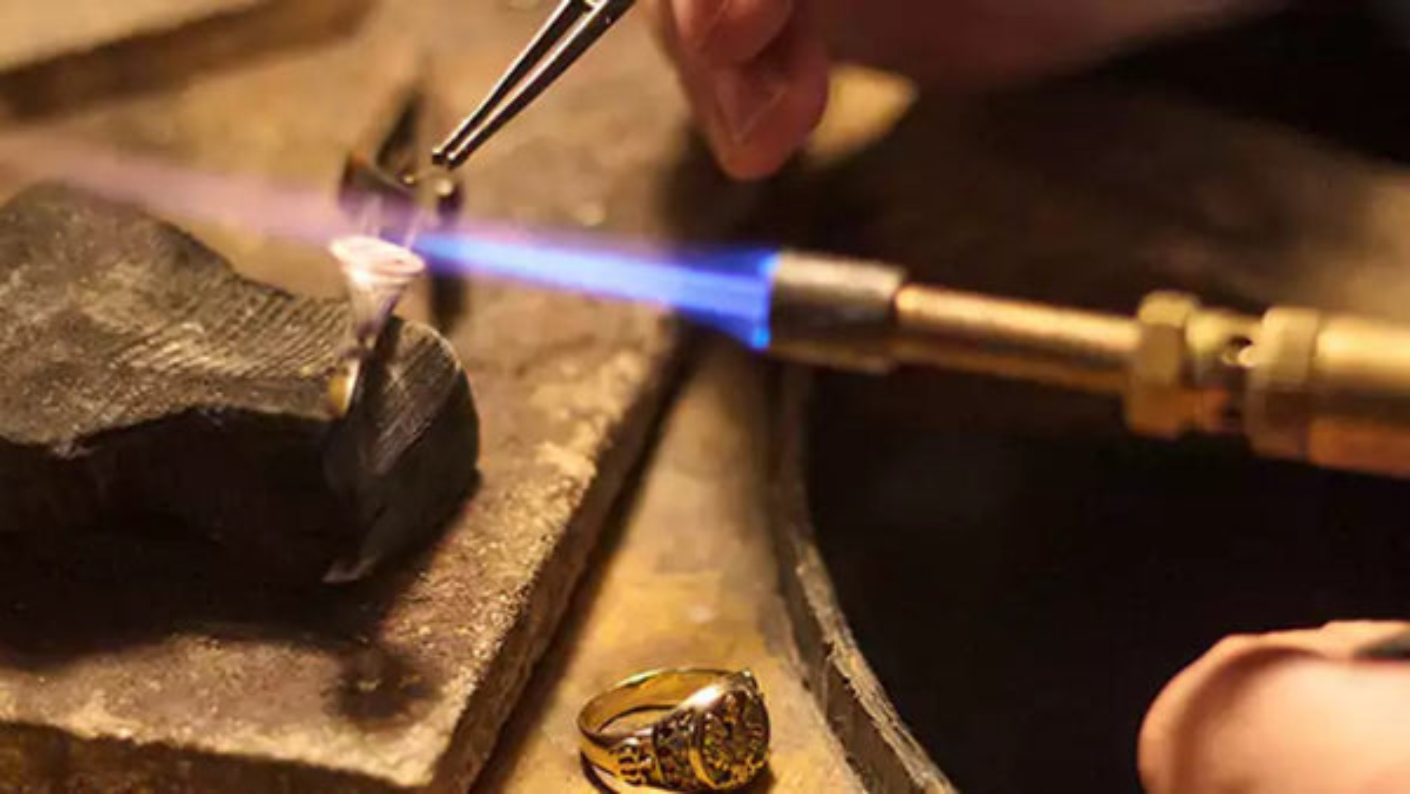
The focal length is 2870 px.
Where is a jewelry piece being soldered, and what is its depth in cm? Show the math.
Position in the image: (367, 304)
Edges: (339, 414), (384, 240)
Apparent size = √((384 - 339)² + (414 - 240)²) = 180 px
True size ≈ 2.4 cm
Distance from the camera = focal length · true size / apparent size = 2870 · 2.4 / 180 = 38.3 cm
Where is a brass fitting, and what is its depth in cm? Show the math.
Position in the image: (1187, 367)
Edges: (1173, 438), (1197, 301)
Apparent size = √((1197 - 1173)² + (438 - 301)²) = 139 px
True size ≈ 1.6 cm
Distance from the camera = focal length · true size / apparent size = 2870 · 1.6 / 139 = 33.0 cm
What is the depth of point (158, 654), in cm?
37.2
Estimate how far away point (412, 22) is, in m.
0.53
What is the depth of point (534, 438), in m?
0.42
